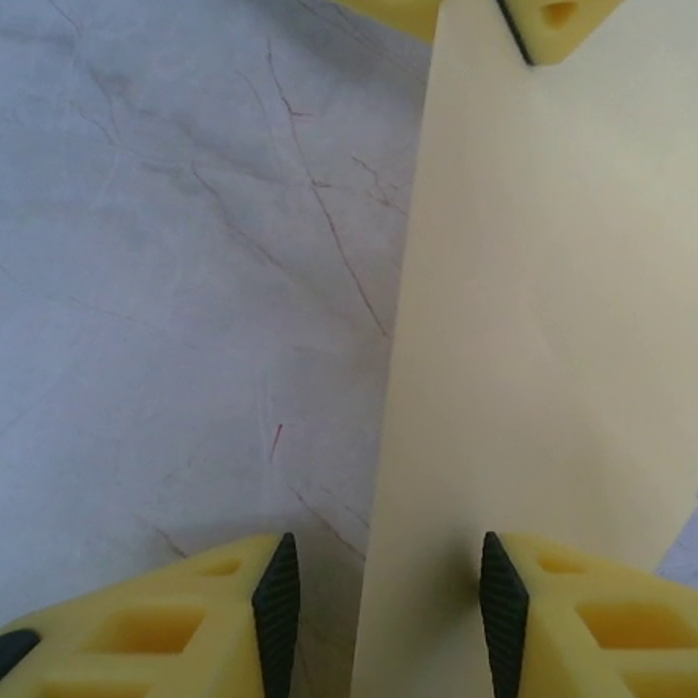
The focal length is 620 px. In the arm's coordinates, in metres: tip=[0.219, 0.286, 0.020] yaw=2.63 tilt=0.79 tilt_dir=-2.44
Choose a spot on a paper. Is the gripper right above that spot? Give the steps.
Paper: at (634, 213)
Spot straight below the gripper: (390, 565)
Error right in the picture ≈ 0.052 m
Error up in the picture ≈ 0.066 m
Picture right, in the arm's axes = (cos(yaw), sin(yaw)) = (cos(2.63), sin(2.63)) = (-0.872, 0.490)
Picture up, in the arm's axes = (-sin(yaw), cos(yaw)) = (-0.490, -0.872)
Move = error right * picture right + error up * picture up = 0.052 * (-0.872, 0.490) + 0.066 * (-0.490, -0.872) = (-0.078, -0.032) m
Goal = tip + move = (0.219, 0.286) + (-0.078, -0.032) = (0.141, 0.254) m
Length of the move = sqrt((-0.078)^2 + (-0.032)^2) = 0.084 m
Lined up (within 0.02 m)? 0.084 >= 0.02, so no
